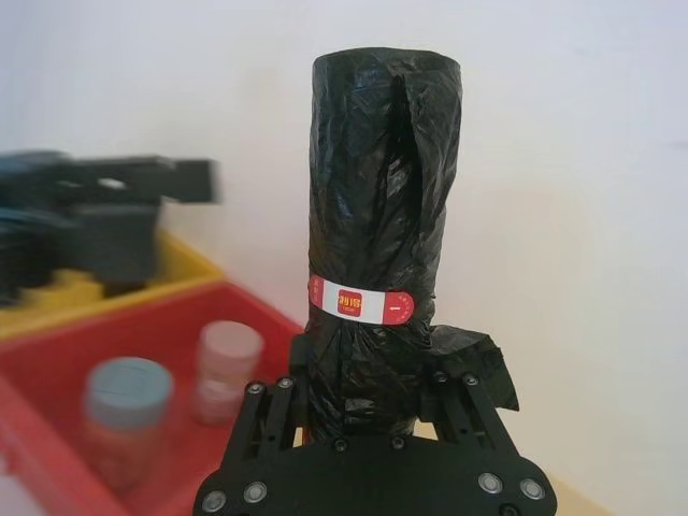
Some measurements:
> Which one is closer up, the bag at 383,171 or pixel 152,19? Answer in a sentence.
Out of the bag at 383,171 and pixel 152,19, closest to the camera is the bag at 383,171.
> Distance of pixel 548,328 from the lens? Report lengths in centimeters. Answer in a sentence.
Seen from the camera, pixel 548,328 lies at a depth of 33.0 centimeters.
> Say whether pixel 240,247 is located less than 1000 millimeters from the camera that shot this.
Yes
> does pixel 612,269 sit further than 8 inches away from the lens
Yes
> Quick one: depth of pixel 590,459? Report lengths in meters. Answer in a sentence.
In this image, the depth of pixel 590,459 is roughly 0.330 meters.
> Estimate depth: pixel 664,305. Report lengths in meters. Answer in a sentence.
The z-distance from the camera to pixel 664,305 is 0.291 meters.
